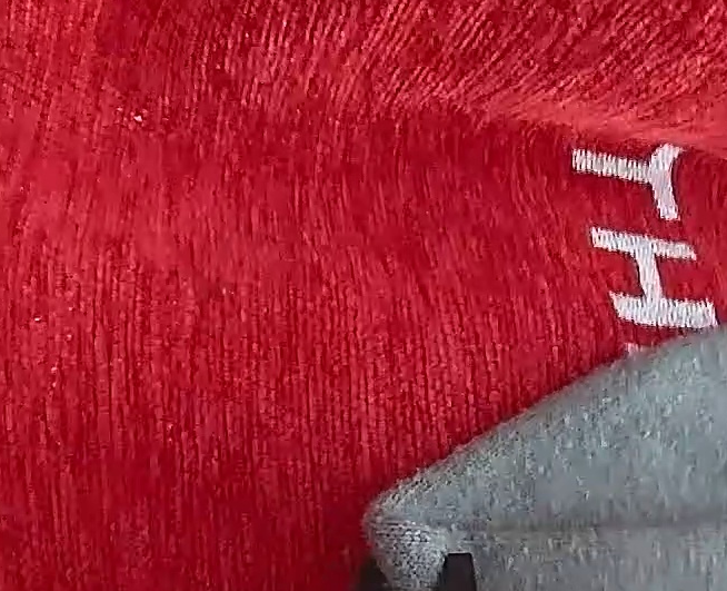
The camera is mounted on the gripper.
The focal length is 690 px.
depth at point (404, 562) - 0.108 m.
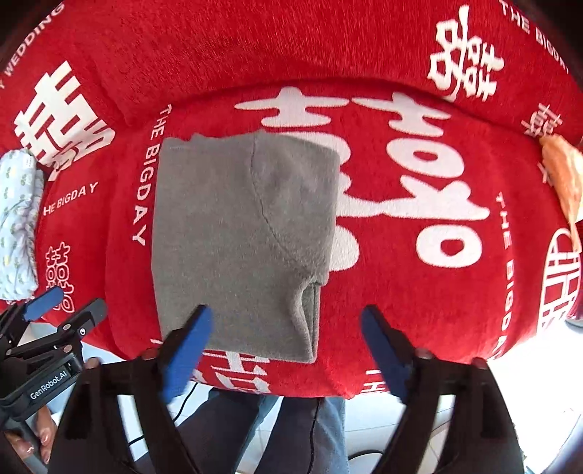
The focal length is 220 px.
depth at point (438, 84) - 0.231 m.
